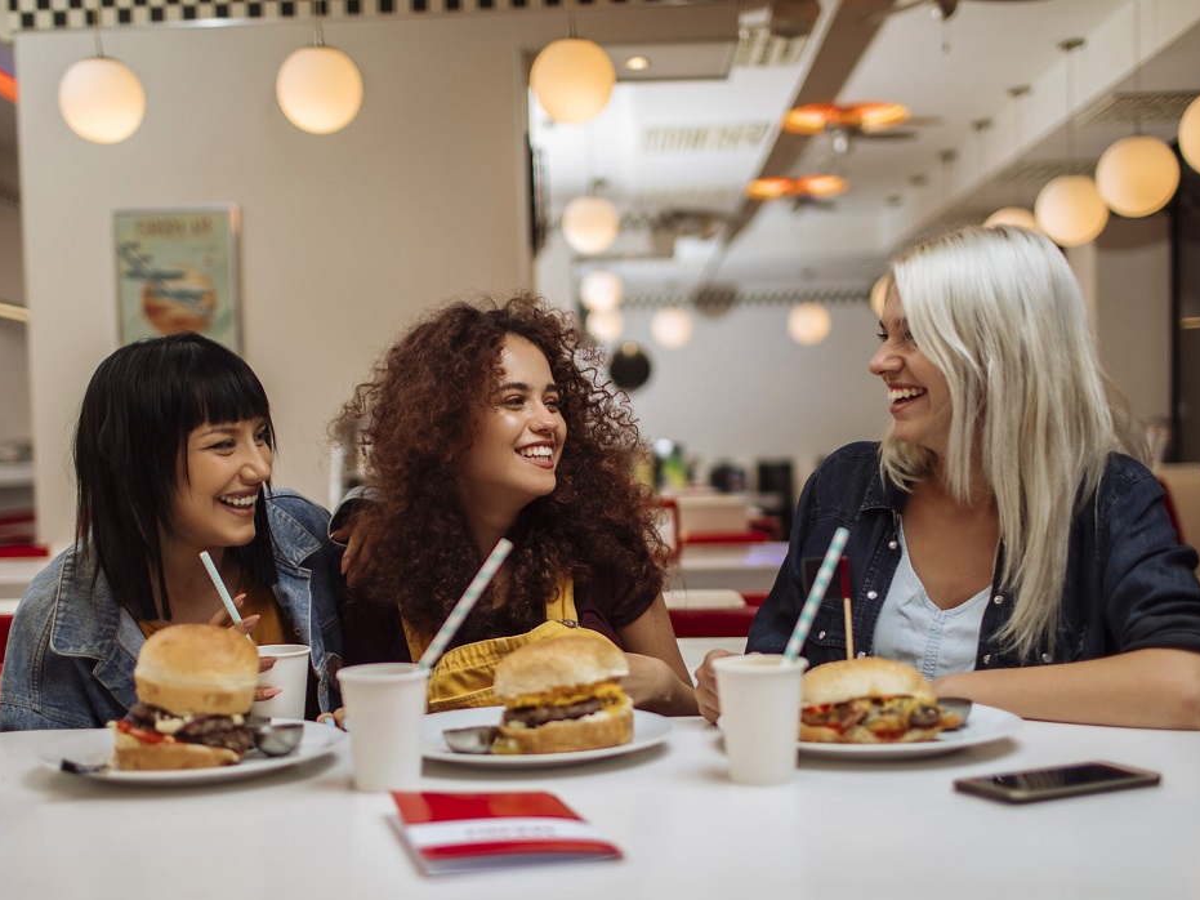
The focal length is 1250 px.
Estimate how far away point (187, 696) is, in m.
1.282
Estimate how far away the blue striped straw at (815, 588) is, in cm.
126.9
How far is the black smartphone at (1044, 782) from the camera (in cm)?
115.9
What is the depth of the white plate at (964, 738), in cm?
129.8
